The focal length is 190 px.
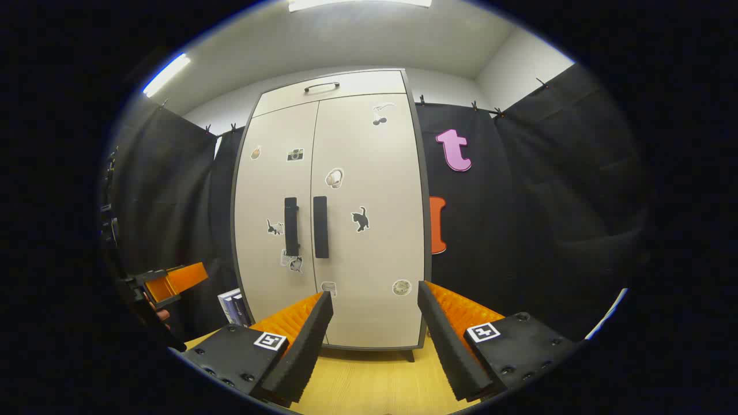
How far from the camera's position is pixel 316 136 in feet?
1.412

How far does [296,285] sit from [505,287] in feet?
3.532

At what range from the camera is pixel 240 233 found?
1.432 feet

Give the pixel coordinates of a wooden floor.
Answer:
(375, 387)

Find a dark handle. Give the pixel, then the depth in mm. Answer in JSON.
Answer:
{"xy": [322, 84], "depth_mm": 441}

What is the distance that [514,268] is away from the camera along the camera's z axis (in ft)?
2.525

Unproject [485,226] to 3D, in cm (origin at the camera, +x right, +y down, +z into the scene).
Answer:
(61.3, 8.9, 84.8)

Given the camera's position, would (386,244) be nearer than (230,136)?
Yes

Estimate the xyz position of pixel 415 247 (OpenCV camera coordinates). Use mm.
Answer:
(100, 89, 393)

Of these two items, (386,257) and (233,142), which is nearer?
(386,257)

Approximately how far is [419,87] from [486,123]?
1.905 ft

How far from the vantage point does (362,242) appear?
0.404m

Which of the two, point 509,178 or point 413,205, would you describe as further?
point 509,178

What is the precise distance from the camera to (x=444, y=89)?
1.051 meters

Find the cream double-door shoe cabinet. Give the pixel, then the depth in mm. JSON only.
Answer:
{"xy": [369, 172], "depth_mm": 410}

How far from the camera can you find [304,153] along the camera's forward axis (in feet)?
1.408

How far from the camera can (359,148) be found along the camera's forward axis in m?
0.417

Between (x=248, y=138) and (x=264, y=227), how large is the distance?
0.330 metres

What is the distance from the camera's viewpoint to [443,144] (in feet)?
3.017

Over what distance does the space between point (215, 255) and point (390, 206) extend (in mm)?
1175
